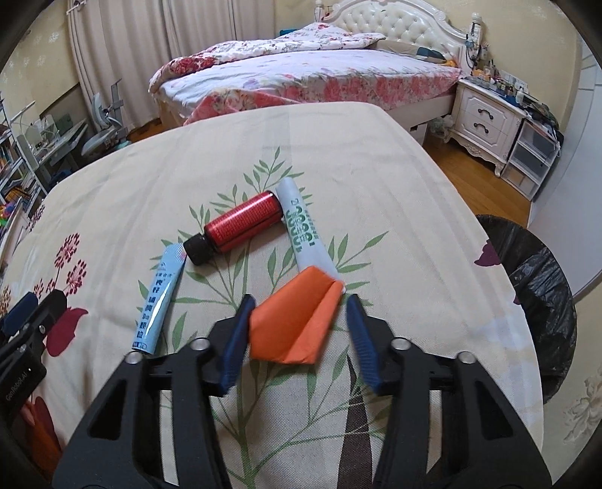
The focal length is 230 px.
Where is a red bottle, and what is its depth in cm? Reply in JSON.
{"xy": [256, 214], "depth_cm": 15.2}
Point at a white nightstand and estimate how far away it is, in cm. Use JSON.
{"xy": [473, 114], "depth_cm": 109.9}
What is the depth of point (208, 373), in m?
0.06
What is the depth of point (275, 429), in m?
0.09
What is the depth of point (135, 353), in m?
0.06
